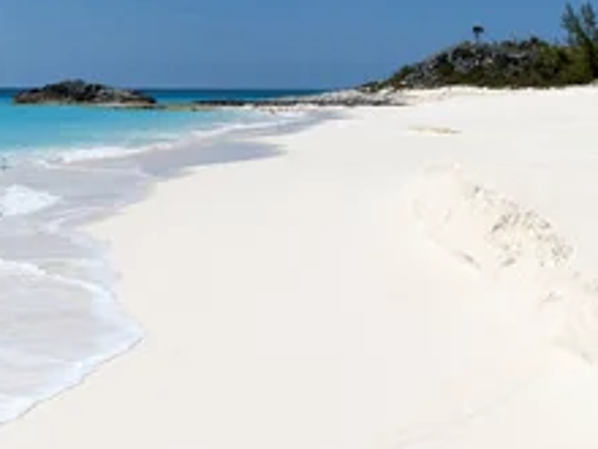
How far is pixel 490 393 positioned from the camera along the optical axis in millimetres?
3595

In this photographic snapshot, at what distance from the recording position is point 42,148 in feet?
66.1

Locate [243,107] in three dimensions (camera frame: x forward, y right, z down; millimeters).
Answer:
(53635, -3527, -7256)

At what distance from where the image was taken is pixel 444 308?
485 centimetres

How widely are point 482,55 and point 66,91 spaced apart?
29455 millimetres

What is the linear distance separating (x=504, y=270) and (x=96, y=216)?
492 cm

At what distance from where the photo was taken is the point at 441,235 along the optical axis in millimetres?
6401

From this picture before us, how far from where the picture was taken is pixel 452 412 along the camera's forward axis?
3423 mm

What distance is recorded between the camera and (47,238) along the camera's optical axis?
757cm

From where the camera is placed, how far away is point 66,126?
106 ft

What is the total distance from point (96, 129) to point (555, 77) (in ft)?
96.3

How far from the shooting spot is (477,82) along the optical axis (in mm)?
56947

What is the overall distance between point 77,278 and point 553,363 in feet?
10.9

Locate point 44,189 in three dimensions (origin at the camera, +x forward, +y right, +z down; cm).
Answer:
(1136, -342, -47)

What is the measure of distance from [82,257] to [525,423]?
426cm

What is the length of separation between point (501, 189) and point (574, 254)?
206cm

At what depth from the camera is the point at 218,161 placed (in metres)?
14.5

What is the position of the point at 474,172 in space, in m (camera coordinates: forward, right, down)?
(7.92, 1.48, -0.47)
